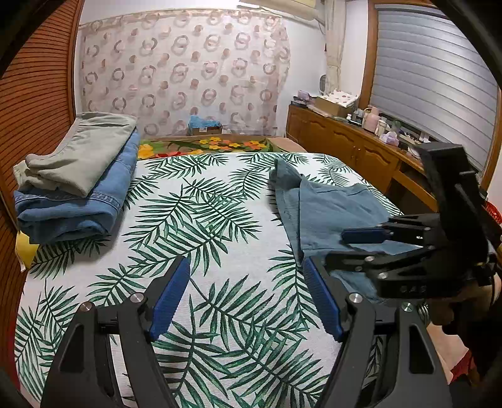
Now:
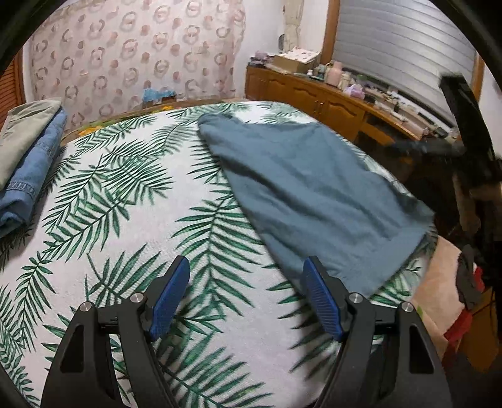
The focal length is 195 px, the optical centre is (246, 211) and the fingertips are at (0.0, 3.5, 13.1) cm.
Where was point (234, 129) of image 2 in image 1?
[305, 185]
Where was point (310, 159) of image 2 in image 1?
[361, 218]
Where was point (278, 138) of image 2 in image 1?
[337, 198]
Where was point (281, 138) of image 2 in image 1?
[339, 197]
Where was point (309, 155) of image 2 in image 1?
[361, 214]
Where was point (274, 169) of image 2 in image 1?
[335, 224]
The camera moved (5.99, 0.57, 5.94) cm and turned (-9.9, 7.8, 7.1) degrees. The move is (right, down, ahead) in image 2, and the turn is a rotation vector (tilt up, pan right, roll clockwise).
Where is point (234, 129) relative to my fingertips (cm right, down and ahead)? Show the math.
Match in image 1: (305, 185)
Lens distortion: too large to triangulate
Depth by eye: about 25.5 cm
Right of the camera: about -1.6 cm
Down from the camera: about -11.5 cm
From the fingertips = (right, down, depth) - fingertips = (-1.6, -11.5, 25.5) - (0.0, 3.5, 13.1) = (-1.6, -15.0, 12.4) cm
Between the fingers? no
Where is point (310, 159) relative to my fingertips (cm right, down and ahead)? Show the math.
Match in image 1: (361, 218)
Lens distortion: too large to triangulate
Depth by eye: about 23.2 cm
Right of the camera: about 8.2 cm
Down from the camera: about -6.6 cm
From the fingertips = (right, down, depth) - fingertips = (8.2, -6.6, 23.2) - (0.0, 3.5, 13.1) = (8.2, -10.1, 10.1) cm
Between the fingers? no
